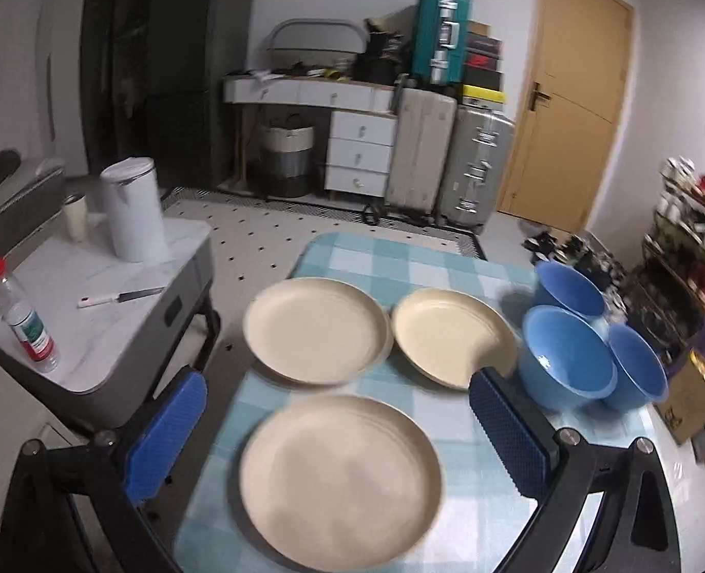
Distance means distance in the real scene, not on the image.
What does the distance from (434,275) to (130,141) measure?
7.563 feet

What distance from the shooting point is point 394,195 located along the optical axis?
1.772 metres

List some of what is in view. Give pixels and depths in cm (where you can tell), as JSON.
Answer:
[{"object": "bottle", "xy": [26, 321]}, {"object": "checked counter", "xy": [464, 533], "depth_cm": 22.7}]

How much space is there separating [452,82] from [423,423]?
1695mm

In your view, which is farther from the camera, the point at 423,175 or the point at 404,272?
the point at 423,175

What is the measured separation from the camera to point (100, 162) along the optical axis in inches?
70.85

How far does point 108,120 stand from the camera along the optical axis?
1567 mm

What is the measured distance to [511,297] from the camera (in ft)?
1.751

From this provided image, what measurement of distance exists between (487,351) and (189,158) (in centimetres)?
197.6

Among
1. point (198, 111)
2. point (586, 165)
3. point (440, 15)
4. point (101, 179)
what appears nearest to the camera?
point (101, 179)

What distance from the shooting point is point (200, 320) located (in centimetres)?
95.5

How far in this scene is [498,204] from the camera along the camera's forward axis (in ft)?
7.161

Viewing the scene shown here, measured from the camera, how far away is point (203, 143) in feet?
5.307

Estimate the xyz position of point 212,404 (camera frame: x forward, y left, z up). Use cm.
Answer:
(73.7, 36.7, -31.6)

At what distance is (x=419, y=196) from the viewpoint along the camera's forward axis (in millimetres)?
1750

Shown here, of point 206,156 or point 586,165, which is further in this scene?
point 586,165

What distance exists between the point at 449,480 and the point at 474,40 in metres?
1.929

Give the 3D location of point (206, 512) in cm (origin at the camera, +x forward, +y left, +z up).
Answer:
(21.5, 13.2, -21.2)
